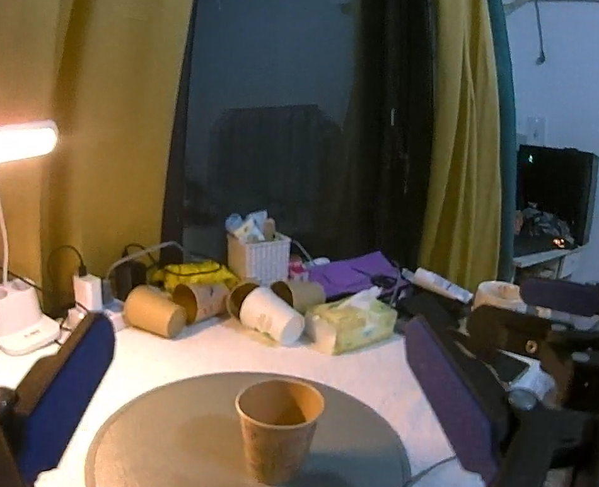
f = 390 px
the depth at the brown paper cup at pixel column 277, row 430? Roughly is fine. Tell me briefly. Roughly 278 millimeters.
Let me know how far beyond point column 75, row 46 point column 424, row 305 sits along the viewing direction. Roughly is fine. Tell me briefly. by 218 millimeters
I want to know how far point column 7, row 76 is from the brown paper cup at pixel column 277, row 430. Roughly is fine. Tell me briefly. Somewhere around 531 millimeters.
